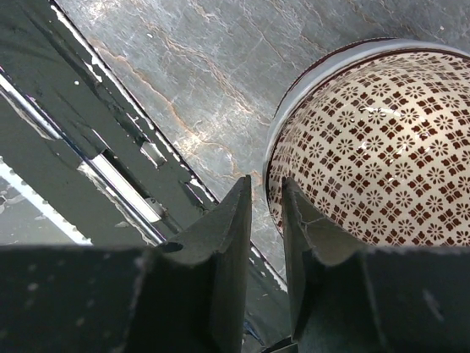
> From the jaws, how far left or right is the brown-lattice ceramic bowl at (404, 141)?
right by 0.077 m
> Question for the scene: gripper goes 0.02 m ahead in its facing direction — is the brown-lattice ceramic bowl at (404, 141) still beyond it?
yep
